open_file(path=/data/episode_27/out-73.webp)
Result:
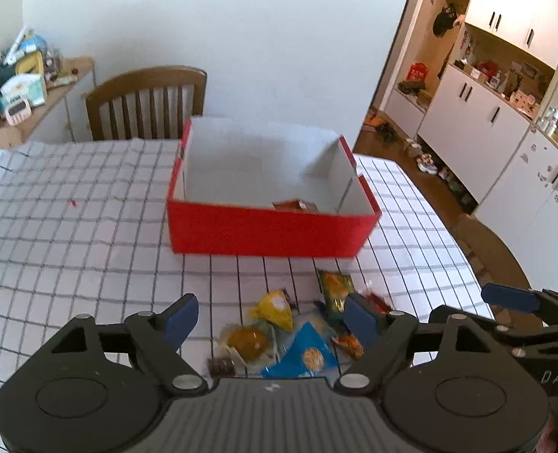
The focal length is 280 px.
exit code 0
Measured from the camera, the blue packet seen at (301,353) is 29 cm away.
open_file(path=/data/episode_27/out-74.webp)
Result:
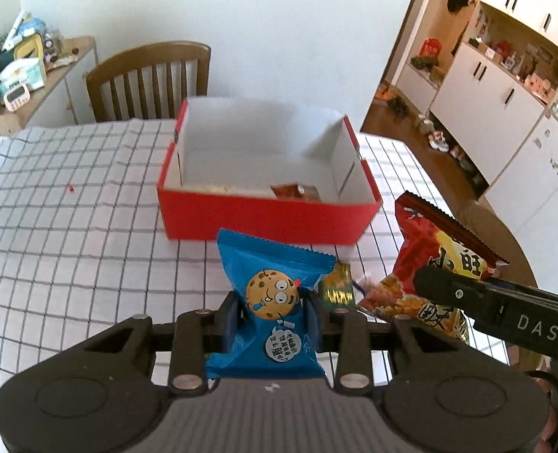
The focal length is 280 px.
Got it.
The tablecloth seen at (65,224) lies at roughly 36 cm from the camera.
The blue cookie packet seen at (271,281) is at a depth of 13 cm.
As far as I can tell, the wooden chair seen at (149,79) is 85 cm from the camera.
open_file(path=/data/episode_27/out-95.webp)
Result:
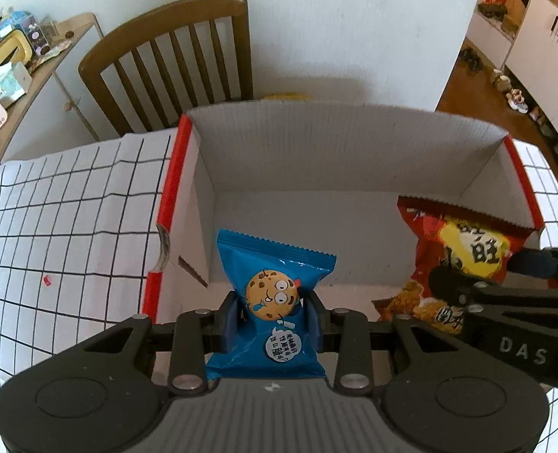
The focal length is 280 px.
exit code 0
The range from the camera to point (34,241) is 27 cm.
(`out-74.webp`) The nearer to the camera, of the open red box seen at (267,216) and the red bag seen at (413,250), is the red bag.
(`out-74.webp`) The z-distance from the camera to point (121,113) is 85 cm.
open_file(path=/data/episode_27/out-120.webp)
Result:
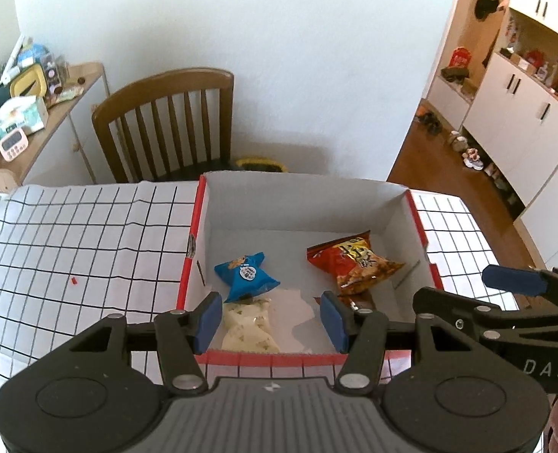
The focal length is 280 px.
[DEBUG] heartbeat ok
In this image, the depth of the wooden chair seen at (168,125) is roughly 85 cm.
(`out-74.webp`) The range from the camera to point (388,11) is 89 cm.
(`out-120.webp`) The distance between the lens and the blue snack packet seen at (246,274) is 33 cm.
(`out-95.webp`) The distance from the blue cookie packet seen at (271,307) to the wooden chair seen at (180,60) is 77 cm.
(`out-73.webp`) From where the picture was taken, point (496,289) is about 18 cm away.
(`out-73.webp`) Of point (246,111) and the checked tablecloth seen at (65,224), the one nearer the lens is the checked tablecloth seen at (65,224).
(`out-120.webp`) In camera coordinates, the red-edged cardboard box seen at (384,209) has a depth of 40 cm.
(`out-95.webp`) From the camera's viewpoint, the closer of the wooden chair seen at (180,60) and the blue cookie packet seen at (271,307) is the blue cookie packet.
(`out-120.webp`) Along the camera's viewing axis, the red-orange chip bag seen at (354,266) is 34 cm out.
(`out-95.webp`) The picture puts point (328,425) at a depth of 5 cm.
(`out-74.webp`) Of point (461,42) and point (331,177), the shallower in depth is point (331,177).
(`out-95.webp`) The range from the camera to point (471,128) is 19 cm.
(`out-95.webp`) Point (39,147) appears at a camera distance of 44 cm.
